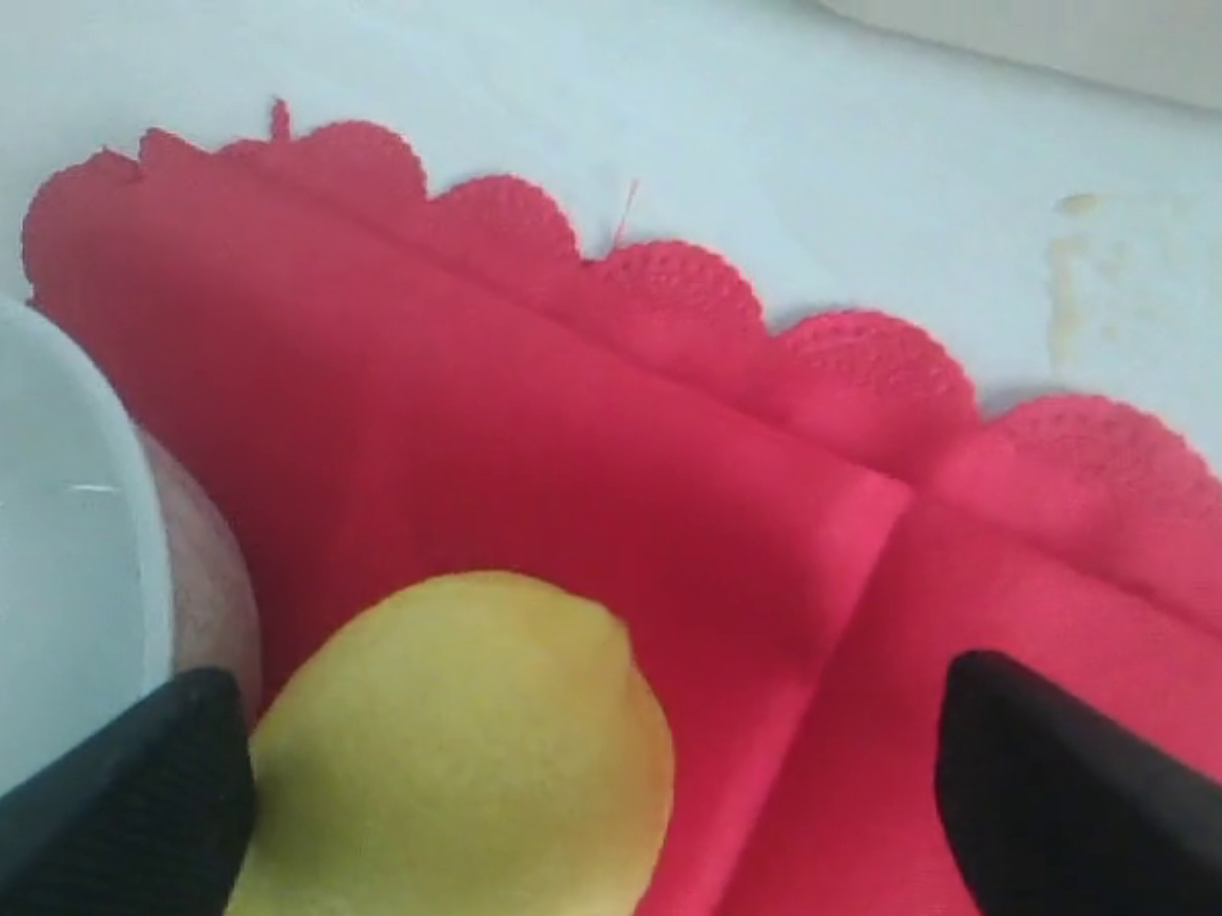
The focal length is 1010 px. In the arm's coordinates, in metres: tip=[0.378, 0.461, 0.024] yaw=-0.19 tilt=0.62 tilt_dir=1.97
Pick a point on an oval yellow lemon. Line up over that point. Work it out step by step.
Oval yellow lemon: at (450, 791)
Going straight down, the gripper lands at: (598, 735)
Error right in the image ~ -0.013 m
Error up in the image ~ -0.006 m
Image right, in the arm's axes = (cos(yaw), sin(yaw)) = (cos(-0.19), sin(-0.19)) = (0.982, -0.189)
Image up, in the arm's axes = (-sin(yaw), cos(yaw)) = (0.189, 0.982)
Move = error right * image right + error up * image up = -0.013 * (0.982, -0.189) + (-0.006) * (0.189, 0.982) = (-0.014, -0.003) m
Goal = tip + move = (0.378, 0.461) + (-0.014, -0.003) = (0.364, 0.458) m
Distance to move = sqrt((-0.014)**2 + (-0.003)**2) = 0.014 m
Lined up already (within 0.02 m)? 0.014 < 0.02, so yes
